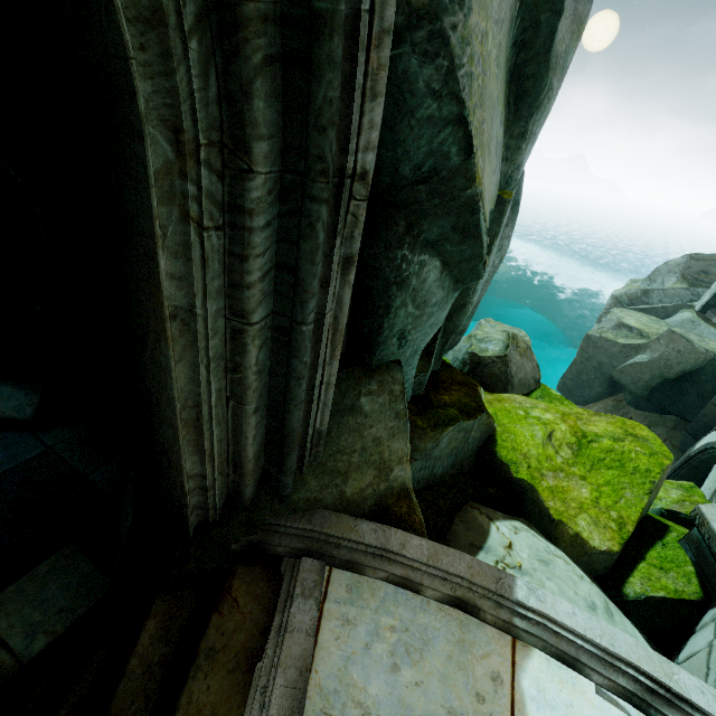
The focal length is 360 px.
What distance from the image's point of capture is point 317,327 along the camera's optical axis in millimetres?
2631

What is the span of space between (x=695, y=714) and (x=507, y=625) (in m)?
1.39

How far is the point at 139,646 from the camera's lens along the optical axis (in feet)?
9.23

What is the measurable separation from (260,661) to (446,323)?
180 inches

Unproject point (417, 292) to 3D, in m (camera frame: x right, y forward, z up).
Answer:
(0.54, 3.21, 0.59)

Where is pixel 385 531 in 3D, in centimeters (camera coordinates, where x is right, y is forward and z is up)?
(27, 350, -170)

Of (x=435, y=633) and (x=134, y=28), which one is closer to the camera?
(x=134, y=28)

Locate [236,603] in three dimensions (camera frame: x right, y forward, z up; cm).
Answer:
(-103, 303, -208)

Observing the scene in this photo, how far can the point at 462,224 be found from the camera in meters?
2.79

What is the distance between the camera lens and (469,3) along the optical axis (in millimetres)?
1909

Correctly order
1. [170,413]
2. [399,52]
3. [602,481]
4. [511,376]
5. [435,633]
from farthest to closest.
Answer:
[511,376] → [602,481] → [435,633] → [170,413] → [399,52]

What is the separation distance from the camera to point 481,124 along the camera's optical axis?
8.03 feet

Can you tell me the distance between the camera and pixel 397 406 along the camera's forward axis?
3875 millimetres

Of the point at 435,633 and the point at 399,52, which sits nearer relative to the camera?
the point at 399,52

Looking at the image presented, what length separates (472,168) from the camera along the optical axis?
7.96ft

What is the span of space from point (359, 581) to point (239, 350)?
2.38 metres

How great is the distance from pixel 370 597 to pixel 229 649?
1.18 metres

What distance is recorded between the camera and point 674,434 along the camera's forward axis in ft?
41.0

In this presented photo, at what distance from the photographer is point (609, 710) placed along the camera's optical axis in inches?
109

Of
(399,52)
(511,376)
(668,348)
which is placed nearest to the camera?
(399,52)

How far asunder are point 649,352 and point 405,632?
1460cm

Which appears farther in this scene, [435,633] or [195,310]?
[435,633]

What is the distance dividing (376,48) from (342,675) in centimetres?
403
